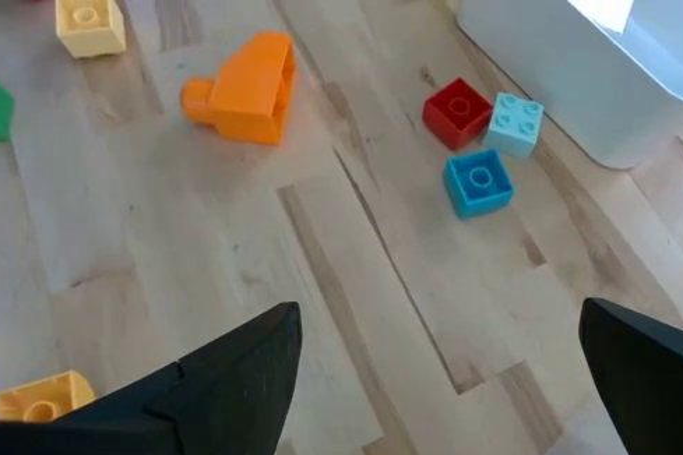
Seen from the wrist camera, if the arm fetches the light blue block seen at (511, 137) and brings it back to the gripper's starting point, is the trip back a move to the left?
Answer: yes
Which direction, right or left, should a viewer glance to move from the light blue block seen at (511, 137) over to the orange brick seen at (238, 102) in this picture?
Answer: left
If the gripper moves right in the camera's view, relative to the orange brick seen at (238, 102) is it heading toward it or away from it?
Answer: away from it
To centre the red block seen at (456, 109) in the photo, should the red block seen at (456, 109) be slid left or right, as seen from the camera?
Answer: left
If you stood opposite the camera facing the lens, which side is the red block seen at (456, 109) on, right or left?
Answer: left
